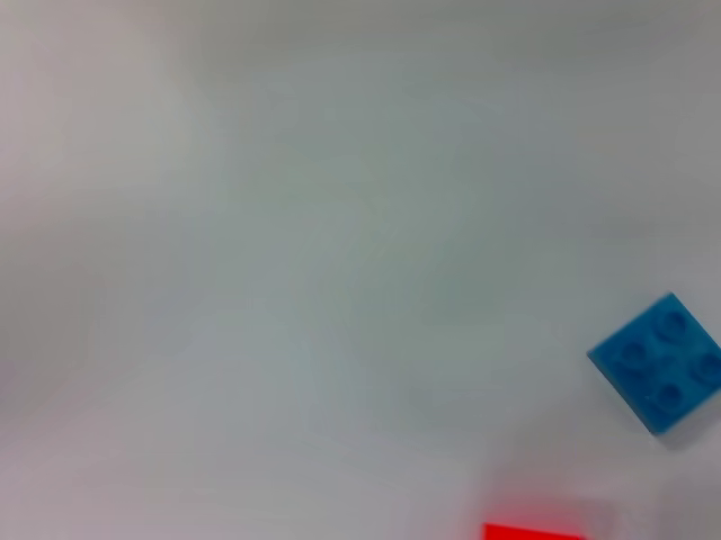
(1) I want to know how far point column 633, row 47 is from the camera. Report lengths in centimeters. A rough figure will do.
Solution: Point column 633, row 47 lies at roughly 25 centimeters from the camera.
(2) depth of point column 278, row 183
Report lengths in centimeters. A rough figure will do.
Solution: Looking through the camera, point column 278, row 183 is about 25 centimeters away.
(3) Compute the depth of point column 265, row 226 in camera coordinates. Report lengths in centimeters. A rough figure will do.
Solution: The range from the camera to point column 265, row 226 is 25 centimeters.
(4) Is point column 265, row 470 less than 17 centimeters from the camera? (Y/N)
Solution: N
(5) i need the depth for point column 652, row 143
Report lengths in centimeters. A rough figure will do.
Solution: The depth at point column 652, row 143 is 24 centimeters.
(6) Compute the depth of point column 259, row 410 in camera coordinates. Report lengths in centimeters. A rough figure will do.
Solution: The estimated depth of point column 259, row 410 from the camera is 23 centimeters.
